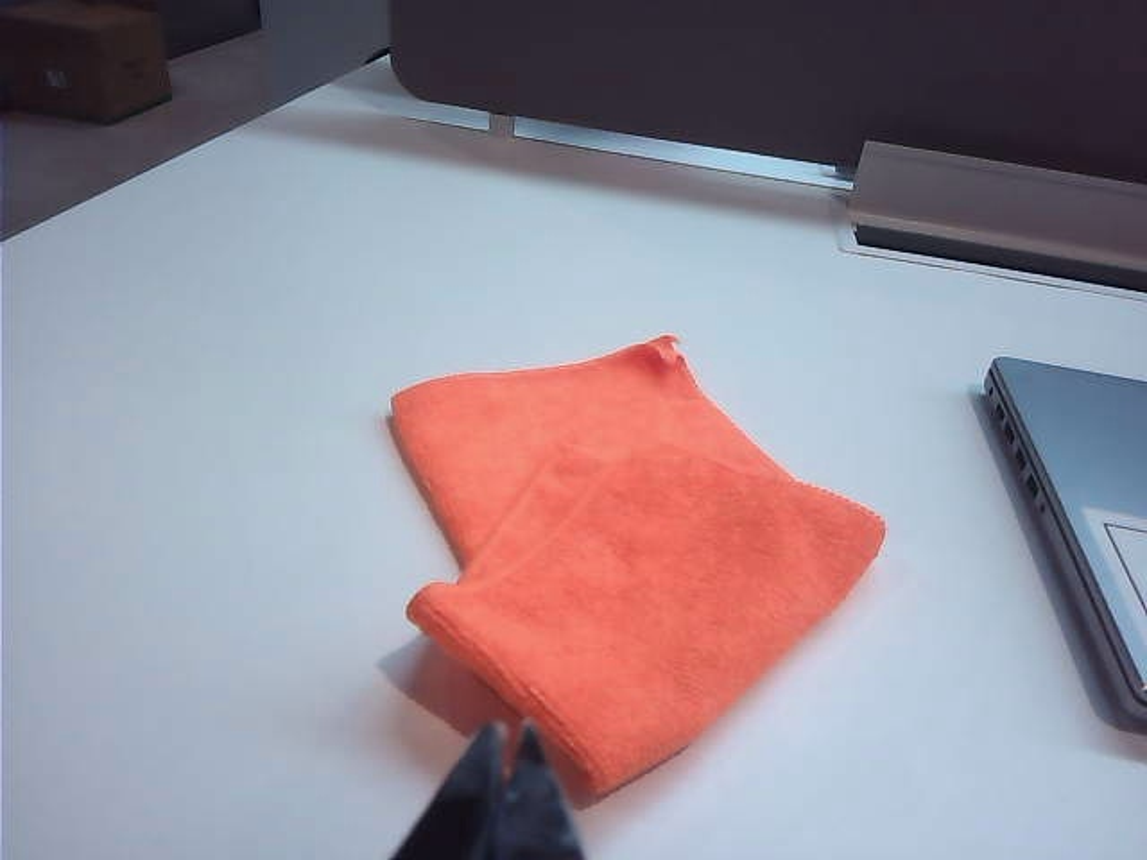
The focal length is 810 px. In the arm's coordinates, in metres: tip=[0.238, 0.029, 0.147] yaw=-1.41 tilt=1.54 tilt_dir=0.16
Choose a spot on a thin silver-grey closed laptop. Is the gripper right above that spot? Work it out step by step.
Thin silver-grey closed laptop: at (1083, 504)
Spot straight below the gripper: below the picture
Gap right in the picture ≈ 0.225 m
Gap up in the picture ≈ 0.218 m
Picture right, in the arm's axes = (cos(yaw), sin(yaw)) = (cos(-1.41), sin(-1.41)) = (0.160, -0.987)
Picture up, in the arm's axes = (-sin(yaw), cos(yaw)) = (0.987, 0.160)
Move = gap right · picture right + gap up · picture up = 0.225 · (0.160, -0.987) + 0.218 · (0.987, 0.160) = (0.251, -0.187) m
Target = tip + move = (0.238, 0.029) + (0.251, -0.187) = (0.489, -0.158) m
Length of the move = √(0.251² + (-0.187)²) = 0.313 m
Lined up (within 0.02 m)? 0.313 ≥ 0.02, so no
